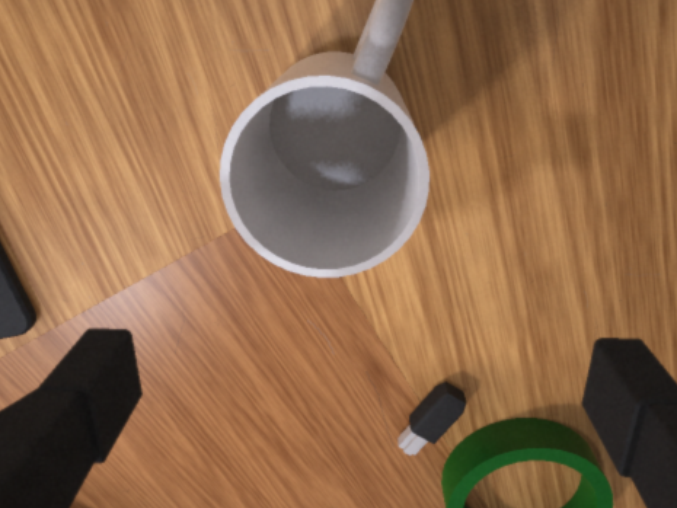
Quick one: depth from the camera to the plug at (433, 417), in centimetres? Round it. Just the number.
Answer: 31
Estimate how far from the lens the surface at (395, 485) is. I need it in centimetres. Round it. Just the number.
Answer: 35
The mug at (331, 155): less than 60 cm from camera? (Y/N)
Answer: Y.
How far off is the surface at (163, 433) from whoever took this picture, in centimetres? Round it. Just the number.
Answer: 34
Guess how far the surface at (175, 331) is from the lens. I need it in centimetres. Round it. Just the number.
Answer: 31
